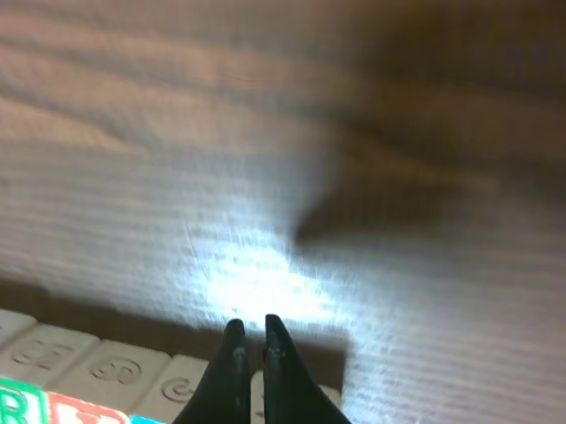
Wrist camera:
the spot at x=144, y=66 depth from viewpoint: 0.114 meters
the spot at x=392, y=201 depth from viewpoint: 0.111 meters
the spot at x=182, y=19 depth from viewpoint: 0.108 meters
